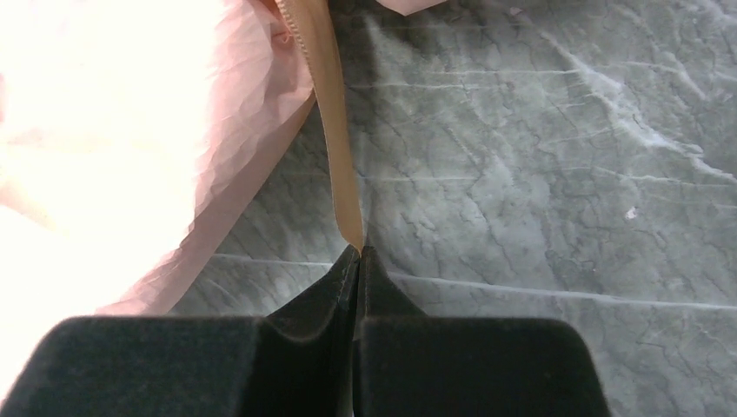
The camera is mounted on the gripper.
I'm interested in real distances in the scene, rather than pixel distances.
Next, the distance between the point at (527,62) and the point at (150,292).
139 mm
Compute the depth of the point at (527,62) in camera coordinates.
125 mm
please estimate depth for the point at (118,174)
112 mm
